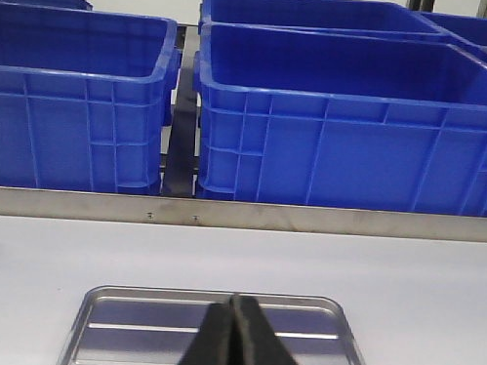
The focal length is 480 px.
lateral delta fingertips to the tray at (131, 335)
Roughly 0.083 m left for the tray at (131, 335).
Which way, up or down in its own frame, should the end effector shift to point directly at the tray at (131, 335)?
Shift down.
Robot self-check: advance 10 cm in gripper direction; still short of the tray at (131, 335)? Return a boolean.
True
